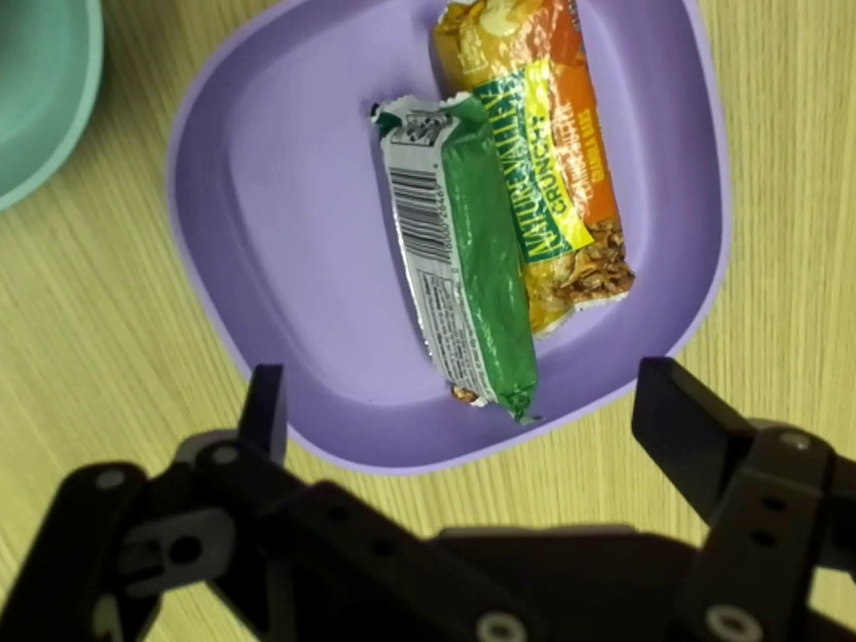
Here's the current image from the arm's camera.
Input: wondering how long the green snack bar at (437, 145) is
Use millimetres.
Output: Roughly 111mm
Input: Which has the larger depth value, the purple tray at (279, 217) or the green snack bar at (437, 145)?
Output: The purple tray
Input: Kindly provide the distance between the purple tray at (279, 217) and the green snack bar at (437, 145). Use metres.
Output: Roughly 0.069m
